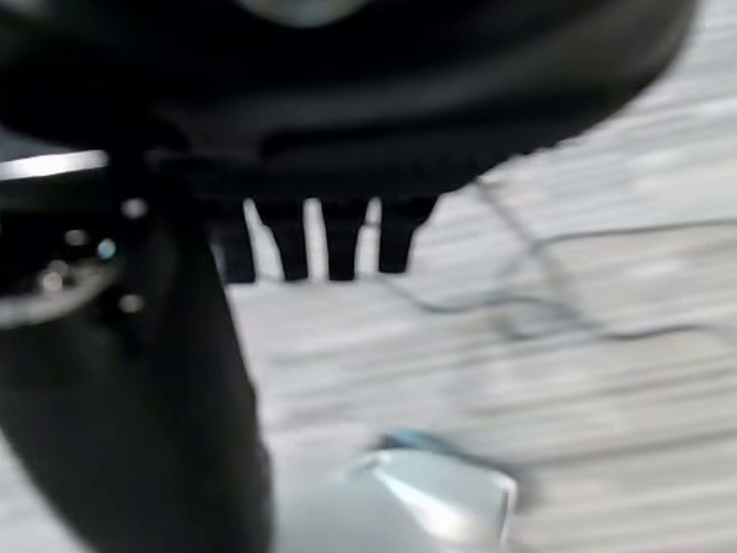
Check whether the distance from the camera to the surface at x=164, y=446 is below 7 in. Yes.
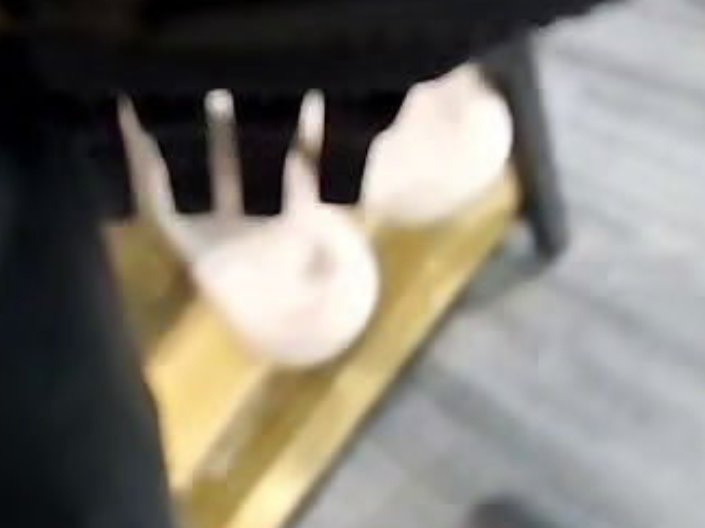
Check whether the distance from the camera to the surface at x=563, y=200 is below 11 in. No.
